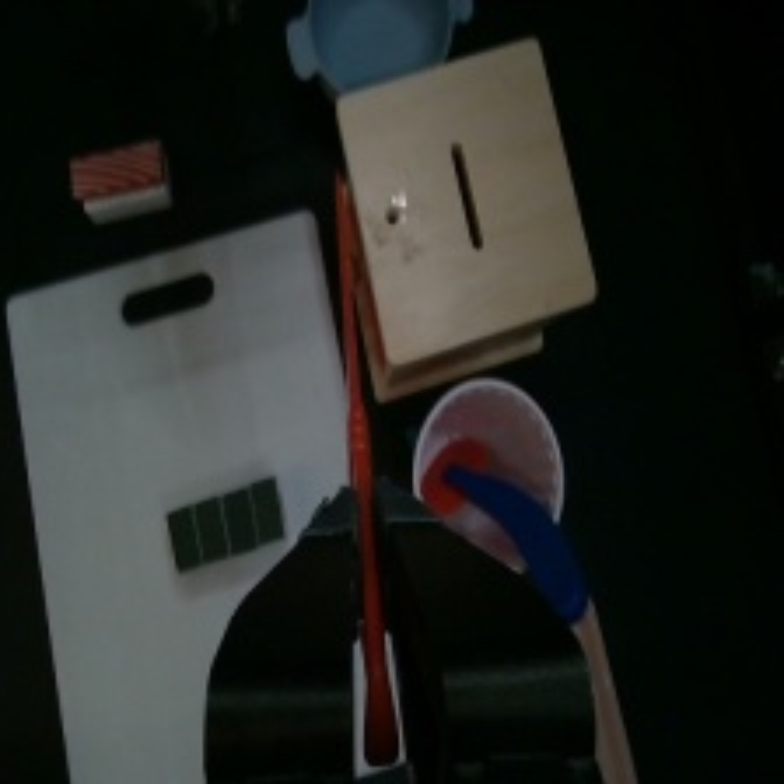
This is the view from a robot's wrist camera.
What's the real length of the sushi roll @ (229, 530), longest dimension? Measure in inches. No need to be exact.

about 4 in

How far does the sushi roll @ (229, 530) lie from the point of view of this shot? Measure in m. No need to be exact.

about 0.46 m

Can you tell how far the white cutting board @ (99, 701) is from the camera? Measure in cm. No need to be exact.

about 45 cm

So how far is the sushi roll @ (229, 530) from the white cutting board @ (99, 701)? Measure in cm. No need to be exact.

about 15 cm

